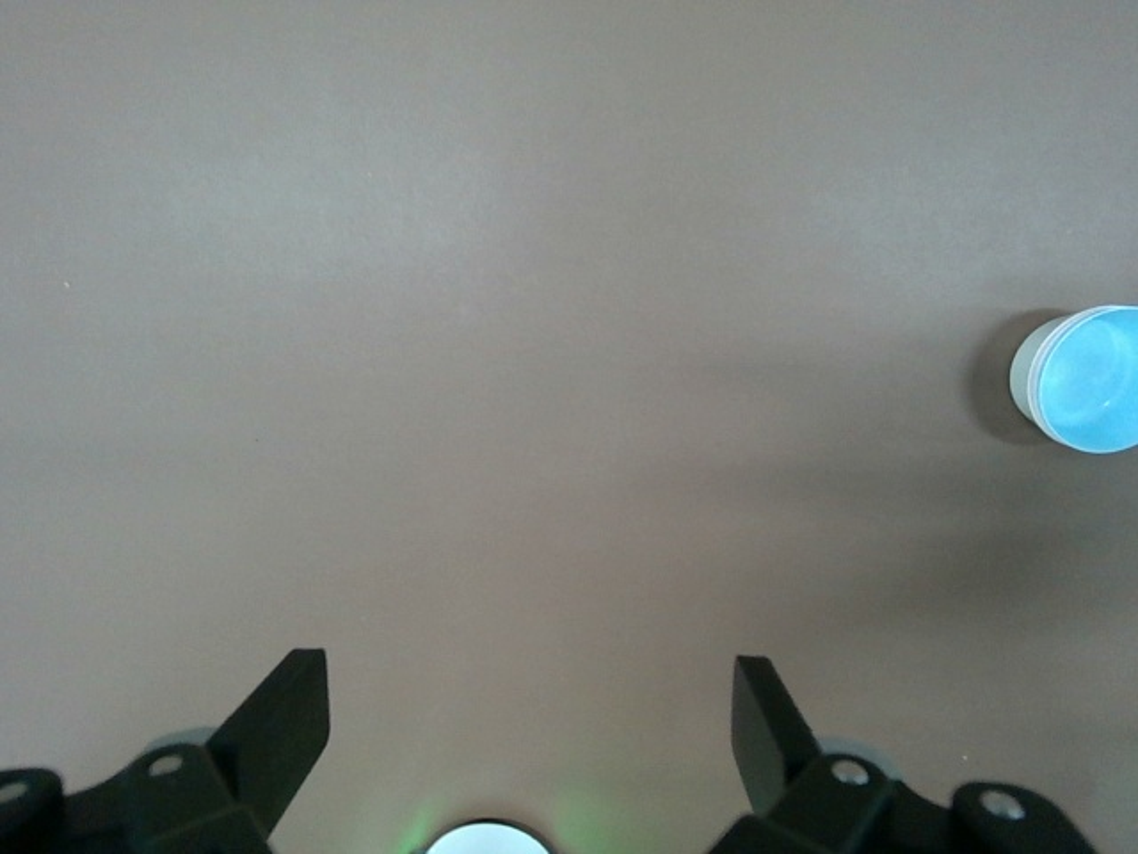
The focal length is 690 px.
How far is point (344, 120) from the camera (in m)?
0.567
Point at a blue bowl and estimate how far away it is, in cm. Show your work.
Location: (1083, 378)
Edges: (1072, 315), (1072, 449)
Apparent span = 449 - 315 = 134 px
Physical span: about 10.8 cm
Depth = focal length * physical span / apparent span = 690 * 10.8 / 134 = 55.6 cm
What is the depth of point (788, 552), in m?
0.640
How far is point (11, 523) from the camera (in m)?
0.640
